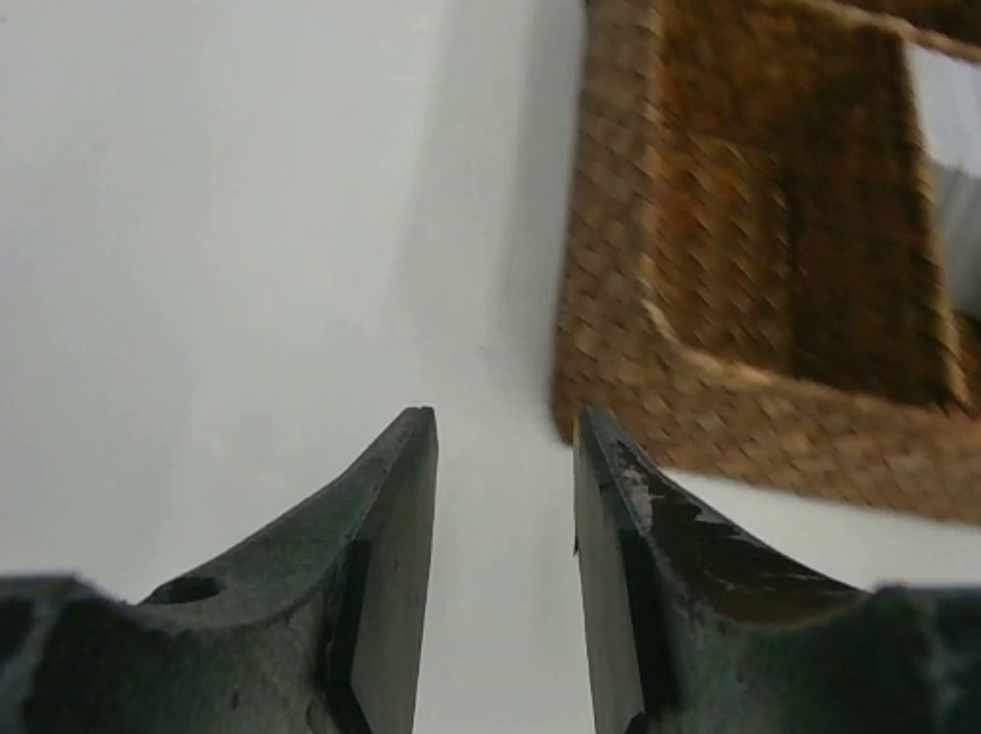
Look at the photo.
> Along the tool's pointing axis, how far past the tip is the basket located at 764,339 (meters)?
0.112
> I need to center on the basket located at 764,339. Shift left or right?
right
